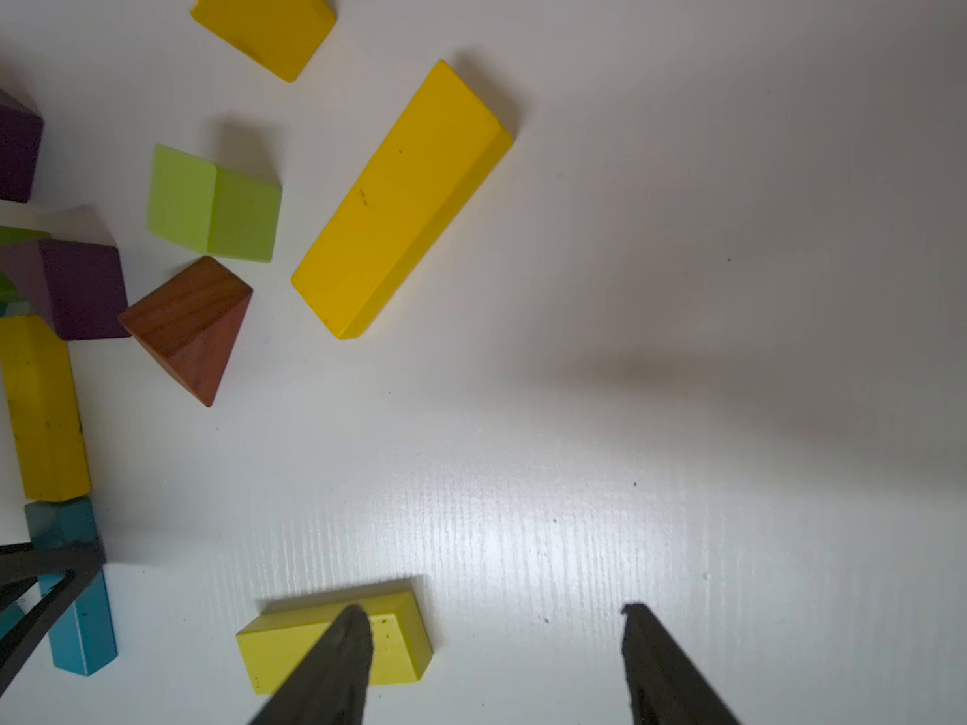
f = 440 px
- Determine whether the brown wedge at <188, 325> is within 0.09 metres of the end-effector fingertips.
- No
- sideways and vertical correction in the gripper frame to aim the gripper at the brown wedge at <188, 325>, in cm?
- Move 12.2 centimetres left and 2.9 centimetres up.
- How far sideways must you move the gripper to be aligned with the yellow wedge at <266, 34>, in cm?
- Maybe 7.8 centimetres left.
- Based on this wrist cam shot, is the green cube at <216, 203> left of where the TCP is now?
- Yes
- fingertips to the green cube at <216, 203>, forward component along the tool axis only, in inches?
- About 4.0 inches along the axis.
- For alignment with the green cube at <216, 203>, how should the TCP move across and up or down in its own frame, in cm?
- It's 9.8 centimetres left and 7.2 centimetres up.
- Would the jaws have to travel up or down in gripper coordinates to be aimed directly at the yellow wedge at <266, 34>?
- Shift up.
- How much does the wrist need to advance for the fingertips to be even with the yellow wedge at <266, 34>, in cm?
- 12.0 centimetres in the pointing direction.
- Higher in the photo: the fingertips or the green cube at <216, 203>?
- In the photo, the green cube at <216, 203> appears higher than the fingertips.
